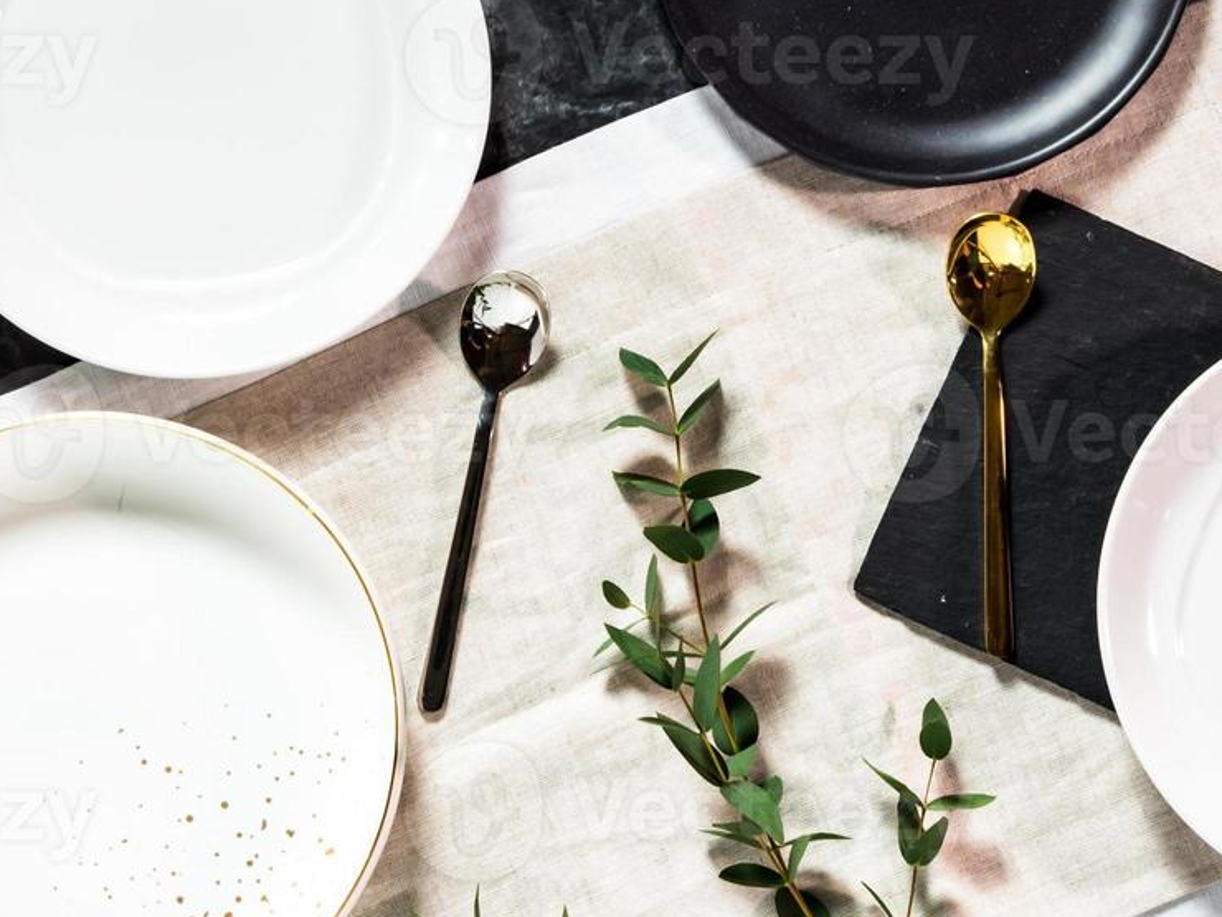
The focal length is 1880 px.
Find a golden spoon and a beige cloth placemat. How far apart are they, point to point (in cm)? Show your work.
Golden spoon: at (993, 311), depth ≈ 62.8 cm
Beige cloth placemat: at (788, 541), depth ≈ 64.2 cm
Offset across the image ≈ 10.1 cm
Depth offset = 64.2 - 62.8 = 1.4 cm
Total distance = sqrt(offset across the image^2 + depth offset^2) = sqrt(10.1^2 + 1.4^2) = 10.2 cm
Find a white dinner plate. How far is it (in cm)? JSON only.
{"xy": [190, 83], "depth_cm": 63.1}
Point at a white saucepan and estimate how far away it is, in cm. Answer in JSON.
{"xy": [32, 774], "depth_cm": 63.4}
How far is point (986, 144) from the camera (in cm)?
63.1
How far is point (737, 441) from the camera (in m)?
0.641
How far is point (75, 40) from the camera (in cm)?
63.1
